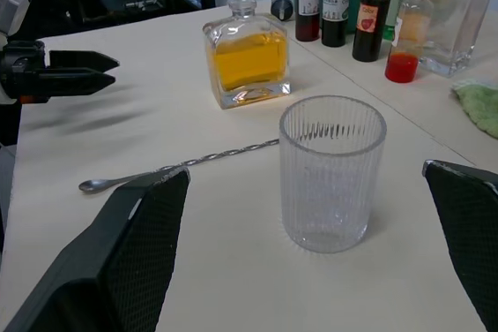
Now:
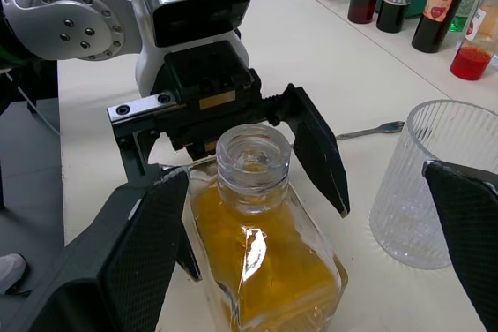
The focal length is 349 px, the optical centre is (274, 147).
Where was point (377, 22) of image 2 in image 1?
[322, 38]
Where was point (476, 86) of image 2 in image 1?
[409, 87]
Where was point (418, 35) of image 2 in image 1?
[356, 47]
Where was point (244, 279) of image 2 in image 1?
hidden
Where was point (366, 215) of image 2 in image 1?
[282, 211]
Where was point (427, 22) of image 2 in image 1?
[361, 34]
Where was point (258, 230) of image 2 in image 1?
hidden
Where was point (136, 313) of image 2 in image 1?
on the gripper
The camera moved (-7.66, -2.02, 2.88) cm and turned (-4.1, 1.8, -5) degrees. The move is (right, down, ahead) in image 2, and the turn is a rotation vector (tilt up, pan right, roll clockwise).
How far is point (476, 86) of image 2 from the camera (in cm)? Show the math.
Match in image 1: (409, 87)
Lens distortion: small
With the camera's turn undone = (409, 87) rotated by (4.1, -1.8, 5) degrees = (404, 73)
Shift in x = 404 - 476 = -72 px
Pixels from centre = 404 - 274 = 130 px
Depth = (focal length * move right - pixels from centre * move ahead) / shift = (349 * (-7.66) - 130 * 2.88) / (-72) = (-2673.34 - 374.4) / (-72) = -3047.74 / (-72) = 42.3 cm
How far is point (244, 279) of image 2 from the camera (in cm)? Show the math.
Match in image 1: hidden, so can't triangulate
Depth by eye ~ 13.1 cm
